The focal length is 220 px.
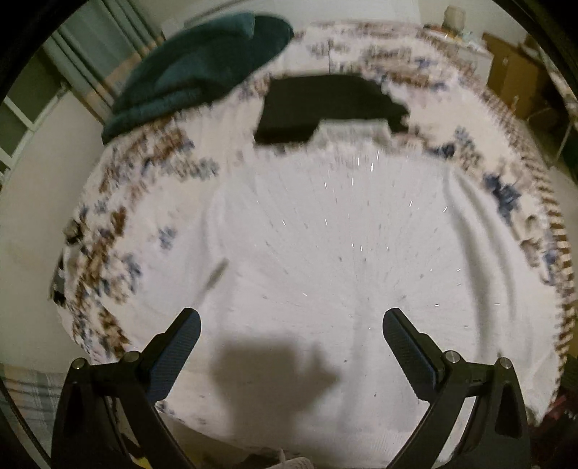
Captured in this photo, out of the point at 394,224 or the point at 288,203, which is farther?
the point at 288,203

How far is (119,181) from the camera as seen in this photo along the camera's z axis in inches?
20.27

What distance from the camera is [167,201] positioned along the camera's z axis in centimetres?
41.5

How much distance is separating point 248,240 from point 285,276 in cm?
8.2

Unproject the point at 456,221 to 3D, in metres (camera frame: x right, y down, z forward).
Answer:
(0.218, -0.031, 0.233)

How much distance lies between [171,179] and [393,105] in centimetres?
48.7

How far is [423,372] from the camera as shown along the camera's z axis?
64 millimetres

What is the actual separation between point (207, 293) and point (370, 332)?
23.0cm

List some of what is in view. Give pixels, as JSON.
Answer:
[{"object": "curtain", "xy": [94, 69]}, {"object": "brown cardboard box", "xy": [513, 69]}]

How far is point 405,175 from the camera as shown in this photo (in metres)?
0.282

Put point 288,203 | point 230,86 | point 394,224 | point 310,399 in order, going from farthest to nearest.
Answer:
point 230,86 > point 288,203 > point 394,224 > point 310,399

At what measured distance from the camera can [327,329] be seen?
245 mm

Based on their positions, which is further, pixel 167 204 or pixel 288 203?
pixel 167 204

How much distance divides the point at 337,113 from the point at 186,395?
21.43 inches

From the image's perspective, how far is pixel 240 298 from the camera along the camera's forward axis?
290mm

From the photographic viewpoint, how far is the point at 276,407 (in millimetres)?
229

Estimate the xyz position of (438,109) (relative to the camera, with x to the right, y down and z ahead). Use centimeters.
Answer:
(31.0, -28.6, 32.5)

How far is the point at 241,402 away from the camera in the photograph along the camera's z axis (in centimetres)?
24.2
